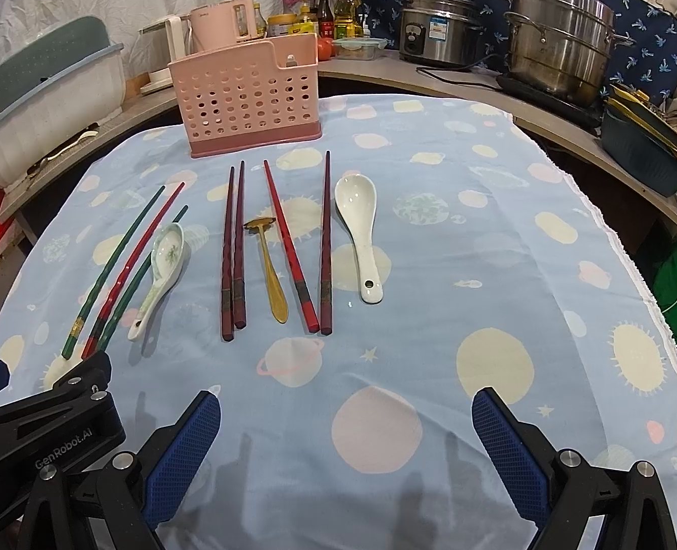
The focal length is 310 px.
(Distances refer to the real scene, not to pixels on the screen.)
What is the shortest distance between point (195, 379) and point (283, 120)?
33.3cm

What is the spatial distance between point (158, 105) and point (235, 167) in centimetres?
35.8

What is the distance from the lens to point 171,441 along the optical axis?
70mm

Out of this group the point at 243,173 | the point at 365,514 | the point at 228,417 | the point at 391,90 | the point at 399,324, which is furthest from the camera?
the point at 391,90

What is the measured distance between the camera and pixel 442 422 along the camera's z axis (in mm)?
147

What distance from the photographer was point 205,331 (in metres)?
0.200

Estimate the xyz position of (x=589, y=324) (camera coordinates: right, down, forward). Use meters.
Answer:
(0.187, 0.031, 0.177)

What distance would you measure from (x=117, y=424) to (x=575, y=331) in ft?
0.880

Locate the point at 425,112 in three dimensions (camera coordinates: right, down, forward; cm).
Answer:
(13.5, -26.3, 44.1)

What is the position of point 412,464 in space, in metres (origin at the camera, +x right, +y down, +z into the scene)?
(0.037, 0.094, 0.133)

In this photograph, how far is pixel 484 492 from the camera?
11.7 centimetres

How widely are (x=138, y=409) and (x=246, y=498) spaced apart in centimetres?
9.4

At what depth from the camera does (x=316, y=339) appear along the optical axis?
193mm

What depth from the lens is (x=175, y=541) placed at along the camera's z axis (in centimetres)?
10.3

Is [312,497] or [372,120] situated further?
[372,120]

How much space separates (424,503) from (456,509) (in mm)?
17

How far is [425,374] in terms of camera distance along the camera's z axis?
16.9 cm

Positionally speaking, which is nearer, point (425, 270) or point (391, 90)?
point (425, 270)

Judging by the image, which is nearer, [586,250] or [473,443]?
[473,443]

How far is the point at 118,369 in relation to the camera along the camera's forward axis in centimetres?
18.0

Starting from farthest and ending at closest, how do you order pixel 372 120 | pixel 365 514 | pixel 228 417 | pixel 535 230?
pixel 372 120
pixel 535 230
pixel 228 417
pixel 365 514

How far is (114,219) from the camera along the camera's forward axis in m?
0.307
